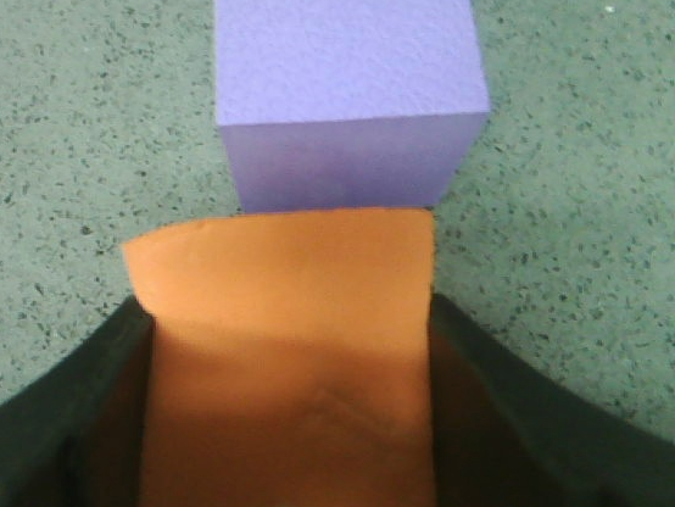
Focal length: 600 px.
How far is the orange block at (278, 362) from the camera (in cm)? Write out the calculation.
Actual size ≈ 4.8 cm
Opposite edges: (152, 364), (428, 361)
Size in the image = √((428 − 152)² + (364 − 361)²) = 276 px
Distance = focal length × actual size / size in the image = 600 × 4.8 / 276 = 10.4 cm
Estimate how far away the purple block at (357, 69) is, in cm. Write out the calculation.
Actual size ≈ 6.0 cm
Opposite edges: (215, 71), (481, 68)
Size in the image = √((481 − 215)² + (71 − 68)²) = 266 px
Distance = focal length × actual size / size in the image = 600 × 6.0 / 266 = 13.5 cm
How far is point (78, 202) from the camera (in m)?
0.191
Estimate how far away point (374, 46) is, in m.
0.137
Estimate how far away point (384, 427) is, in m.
0.101
